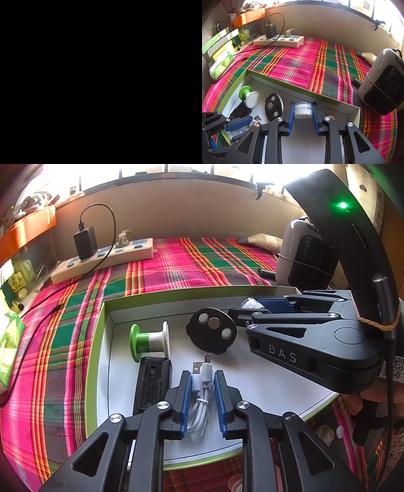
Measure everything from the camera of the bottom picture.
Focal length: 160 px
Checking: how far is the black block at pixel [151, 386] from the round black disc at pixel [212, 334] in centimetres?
6.9 cm
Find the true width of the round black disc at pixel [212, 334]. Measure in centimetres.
4.6 cm
